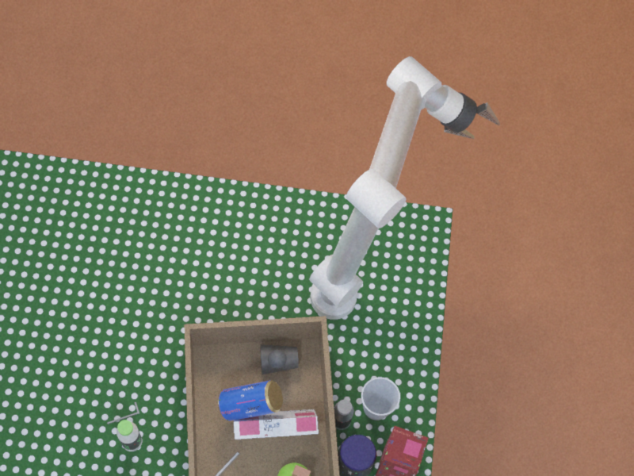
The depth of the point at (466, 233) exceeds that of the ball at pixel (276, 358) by 1.0 m.
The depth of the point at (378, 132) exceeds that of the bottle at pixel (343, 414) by 1.2 m.
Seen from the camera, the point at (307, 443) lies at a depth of 2.4 m.
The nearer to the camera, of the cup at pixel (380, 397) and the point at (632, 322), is the cup at pixel (380, 397).
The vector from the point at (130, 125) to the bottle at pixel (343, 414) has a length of 1.5 m.
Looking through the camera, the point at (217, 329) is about 2.3 m away.
